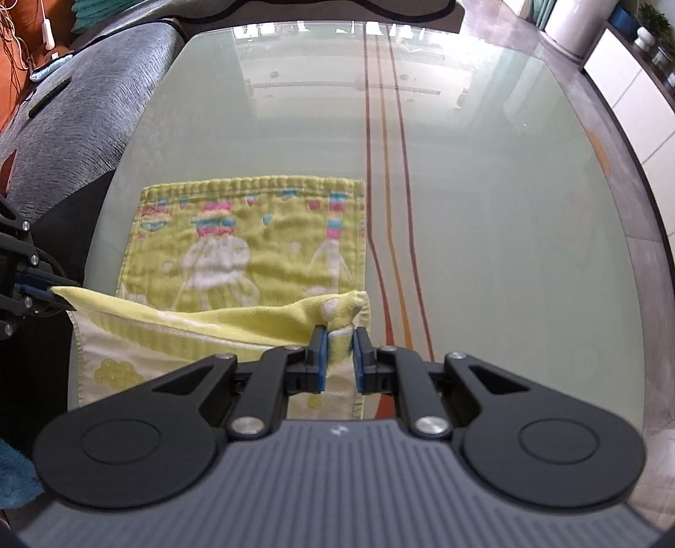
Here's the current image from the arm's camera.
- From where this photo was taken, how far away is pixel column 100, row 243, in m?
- That's 0.249 m.
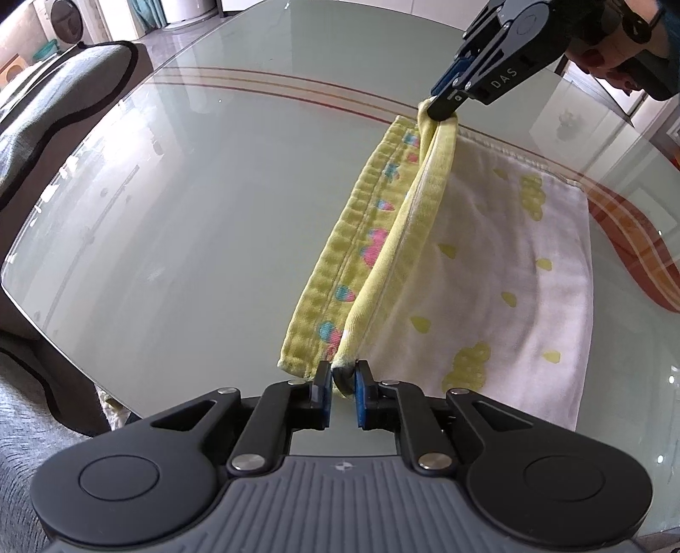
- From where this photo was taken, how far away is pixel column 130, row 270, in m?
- That's 0.212 m.
